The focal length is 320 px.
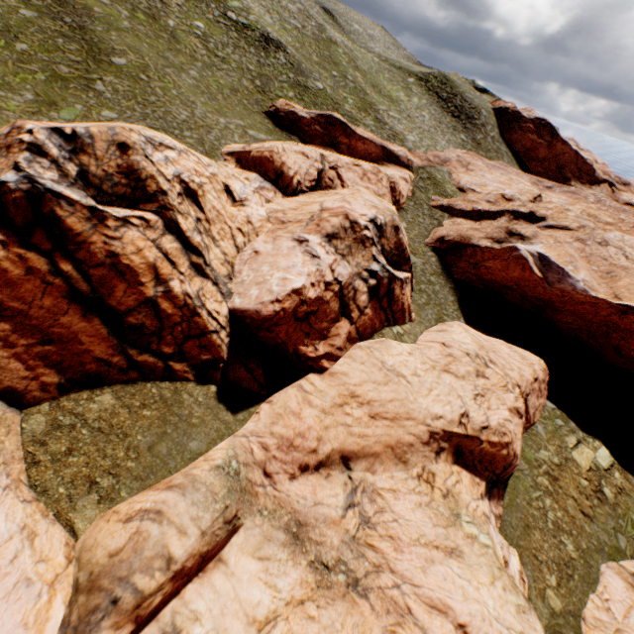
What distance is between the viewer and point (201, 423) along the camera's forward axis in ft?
50.4

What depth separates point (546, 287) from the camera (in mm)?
28188

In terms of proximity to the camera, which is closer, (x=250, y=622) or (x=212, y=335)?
(x=250, y=622)

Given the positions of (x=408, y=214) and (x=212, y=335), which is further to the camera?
(x=408, y=214)

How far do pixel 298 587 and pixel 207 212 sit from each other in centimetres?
1817

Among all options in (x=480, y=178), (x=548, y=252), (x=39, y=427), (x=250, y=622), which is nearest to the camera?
(x=250, y=622)

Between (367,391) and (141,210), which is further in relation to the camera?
(367,391)

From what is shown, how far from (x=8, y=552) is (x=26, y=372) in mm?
6259

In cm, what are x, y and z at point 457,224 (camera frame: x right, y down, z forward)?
(1567, -1035, 3544)

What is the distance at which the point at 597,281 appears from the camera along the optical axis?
1190 inches

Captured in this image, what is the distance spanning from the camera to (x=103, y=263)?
44.7 feet

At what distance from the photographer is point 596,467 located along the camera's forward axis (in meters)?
24.7

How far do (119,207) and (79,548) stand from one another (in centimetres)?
1388

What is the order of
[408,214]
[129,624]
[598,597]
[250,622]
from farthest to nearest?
[408,214] > [598,597] > [250,622] > [129,624]

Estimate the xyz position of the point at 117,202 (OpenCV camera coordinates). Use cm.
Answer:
(-937, -537, 1488)

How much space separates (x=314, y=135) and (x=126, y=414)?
1275 inches

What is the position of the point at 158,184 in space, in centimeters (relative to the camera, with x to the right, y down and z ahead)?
(-772, -646, 1549)

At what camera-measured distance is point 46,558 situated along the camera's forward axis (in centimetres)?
1043

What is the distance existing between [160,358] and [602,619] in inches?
1098

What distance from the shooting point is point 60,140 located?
14055 mm

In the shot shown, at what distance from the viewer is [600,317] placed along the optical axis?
94.2ft

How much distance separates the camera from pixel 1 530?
10422 mm

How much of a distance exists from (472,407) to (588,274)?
21886 mm
